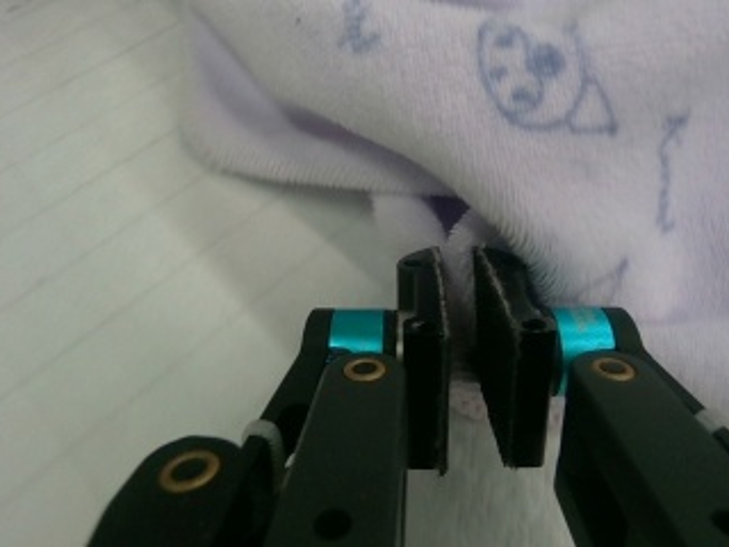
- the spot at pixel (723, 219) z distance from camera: 9.3 centimetres
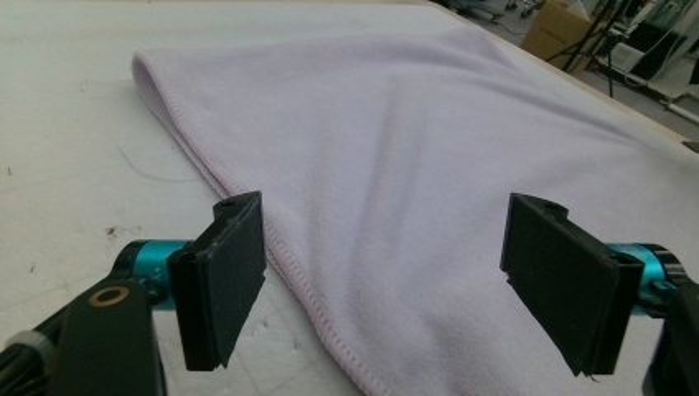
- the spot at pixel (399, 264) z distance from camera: 17.0 centimetres
